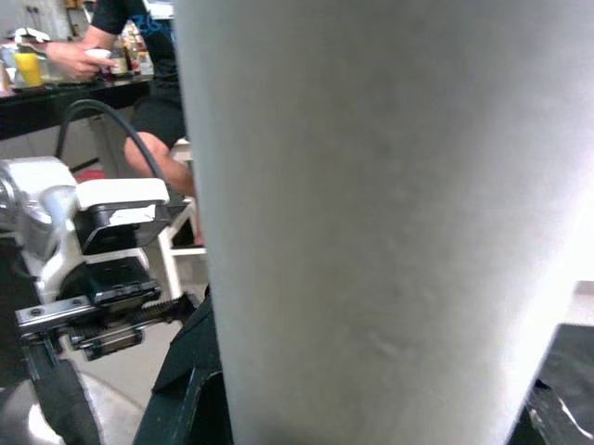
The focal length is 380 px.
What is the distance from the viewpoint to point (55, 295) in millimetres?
233

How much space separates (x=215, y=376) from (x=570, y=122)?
6.2 cm

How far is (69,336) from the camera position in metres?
0.217

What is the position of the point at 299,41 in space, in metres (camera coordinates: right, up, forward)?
(0.000, 0.018, 0.038)

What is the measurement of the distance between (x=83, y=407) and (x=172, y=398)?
0.523 feet

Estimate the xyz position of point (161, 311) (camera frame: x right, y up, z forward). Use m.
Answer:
(-0.093, -0.063, 0.258)

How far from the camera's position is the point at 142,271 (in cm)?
23.5

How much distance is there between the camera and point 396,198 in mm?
42

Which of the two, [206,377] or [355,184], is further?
[206,377]

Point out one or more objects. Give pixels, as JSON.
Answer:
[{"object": "person", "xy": [163, 59]}]

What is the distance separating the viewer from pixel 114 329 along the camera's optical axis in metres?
0.231

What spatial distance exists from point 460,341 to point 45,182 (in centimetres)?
29.5

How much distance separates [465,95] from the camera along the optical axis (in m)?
0.037

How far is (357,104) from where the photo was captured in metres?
0.039

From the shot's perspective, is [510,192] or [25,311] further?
[25,311]

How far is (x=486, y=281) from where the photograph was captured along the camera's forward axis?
4.6 centimetres

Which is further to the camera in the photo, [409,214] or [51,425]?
[51,425]
